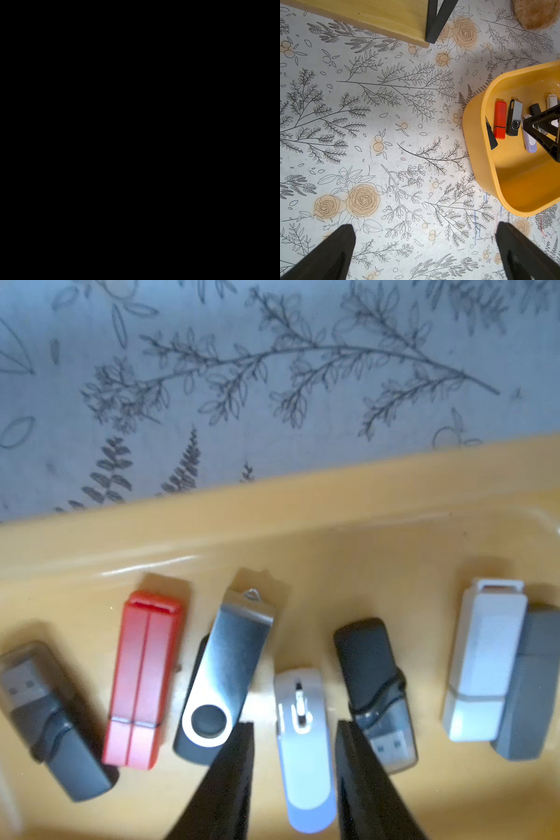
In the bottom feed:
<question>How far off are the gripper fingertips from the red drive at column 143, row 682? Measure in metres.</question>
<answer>About 0.051 metres from the red drive at column 143, row 682.</answer>
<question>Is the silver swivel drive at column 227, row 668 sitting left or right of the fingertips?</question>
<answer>Left for the silver swivel drive at column 227, row 668.</answer>
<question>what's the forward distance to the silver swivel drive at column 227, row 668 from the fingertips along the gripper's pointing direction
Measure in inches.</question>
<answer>Roughly 0.4 inches.</answer>
